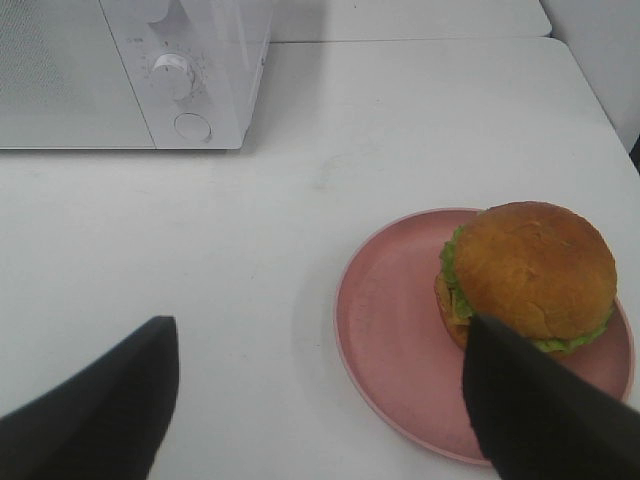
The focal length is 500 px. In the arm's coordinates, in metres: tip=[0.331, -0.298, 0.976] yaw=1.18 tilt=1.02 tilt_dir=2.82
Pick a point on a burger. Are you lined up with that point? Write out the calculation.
Burger: at (530, 271)
Going straight down, the gripper lands: below the image
Gap right in the image ≈ 0.116 m
Gap up in the image ≈ 0.112 m
Image right, in the arm's axes = (cos(yaw), sin(yaw)) = (cos(1.18), sin(1.18)) = (0.381, 0.925)
Image up, in the arm's axes = (-sin(yaw), cos(yaw)) = (-0.925, 0.381)
Move = gap right * image right + gap up * image up = 0.116 * (0.381, 0.925) + 0.112 * (-0.925, 0.381) = (-0.059, 0.150) m
Target = tip + move = (0.331, -0.298) + (-0.059, 0.150) = (0.272, -0.148) m
Distance to move = sqrt((-0.059)^2 + 0.150^2) = 0.161 m
Lined up (within 0.02 m)? 0.161 >= 0.02, so no
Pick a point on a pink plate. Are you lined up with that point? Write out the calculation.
Pink plate: at (385, 331)
Going straight down, the gripper lands: below the image
Gap right in the image ≈ 0.031 m
Gap up in the image ≈ 0.117 m
Image right, in the arm's axes = (cos(yaw), sin(yaw)) = (cos(1.18), sin(1.18)) = (0.381, 0.925)
Image up, in the arm's axes = (-sin(yaw), cos(yaw)) = (-0.925, 0.381)
Move = gap right * image right + gap up * image up = 0.031 * (0.381, 0.925) + 0.117 * (-0.925, 0.381) = (-0.096, 0.073) m
Target = tip + move = (0.331, -0.298) + (-0.096, 0.073) = (0.235, -0.225) m
Distance to move = sqrt((-0.096)^2 + 0.073^2) = 0.121 m
Lined up (within 0.02 m)? 0.121 >= 0.02, so no
